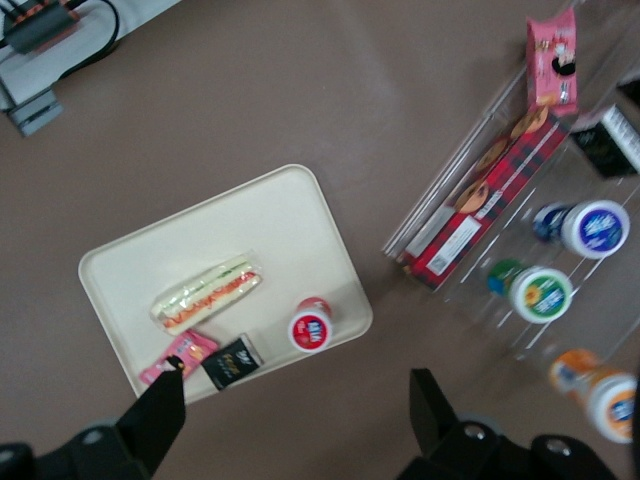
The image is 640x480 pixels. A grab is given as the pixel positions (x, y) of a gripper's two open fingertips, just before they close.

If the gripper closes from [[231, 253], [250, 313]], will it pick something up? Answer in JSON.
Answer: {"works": false, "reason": "slips"}

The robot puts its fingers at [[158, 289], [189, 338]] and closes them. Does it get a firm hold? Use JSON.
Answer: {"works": true}

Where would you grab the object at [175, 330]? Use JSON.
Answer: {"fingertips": [[180, 280], [202, 325]]}

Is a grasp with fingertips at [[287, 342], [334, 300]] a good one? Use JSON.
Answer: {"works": true}

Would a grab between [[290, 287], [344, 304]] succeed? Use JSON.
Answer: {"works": false, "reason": "slips"}

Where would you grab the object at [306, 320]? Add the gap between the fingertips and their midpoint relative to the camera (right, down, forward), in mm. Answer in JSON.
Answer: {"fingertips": [[284, 317], [339, 330]], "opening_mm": 75, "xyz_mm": [-17, 111, 513]}

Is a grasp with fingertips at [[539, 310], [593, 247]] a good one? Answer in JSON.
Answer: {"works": false, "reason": "finger_hits_object"}

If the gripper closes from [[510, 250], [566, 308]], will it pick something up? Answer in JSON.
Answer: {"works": true}

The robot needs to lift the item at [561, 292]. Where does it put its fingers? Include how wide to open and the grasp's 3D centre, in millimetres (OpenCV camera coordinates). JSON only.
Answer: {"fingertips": [[511, 320], [546, 256]], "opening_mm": 77, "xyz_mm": [220, 52, 411]}

